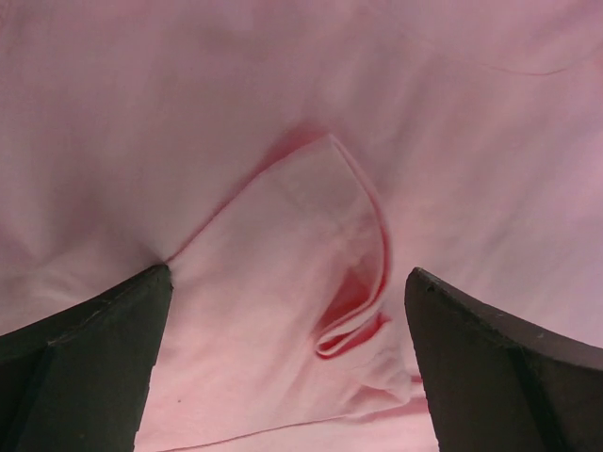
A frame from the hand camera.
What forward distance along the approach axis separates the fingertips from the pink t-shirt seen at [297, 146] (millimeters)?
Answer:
Close to 33 millimeters.
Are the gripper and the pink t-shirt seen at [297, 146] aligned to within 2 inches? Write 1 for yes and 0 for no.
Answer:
1
